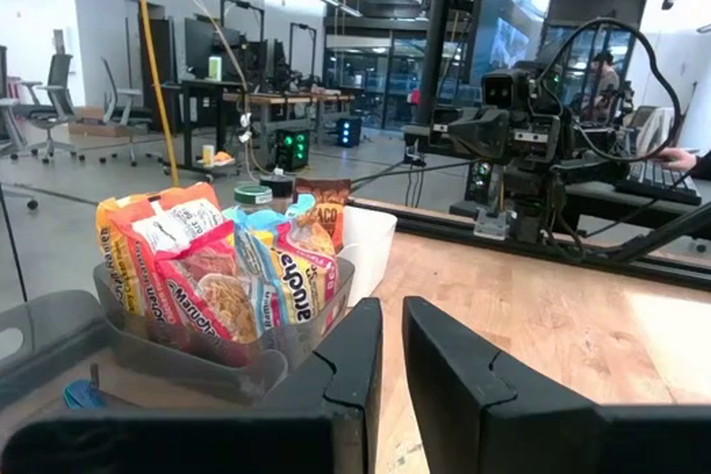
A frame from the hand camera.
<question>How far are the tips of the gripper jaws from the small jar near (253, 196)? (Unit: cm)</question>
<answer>Approx. 42.0 cm</answer>
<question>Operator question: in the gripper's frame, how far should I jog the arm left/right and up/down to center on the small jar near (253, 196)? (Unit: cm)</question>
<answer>11.9 cm to the left / 7.7 cm down</answer>
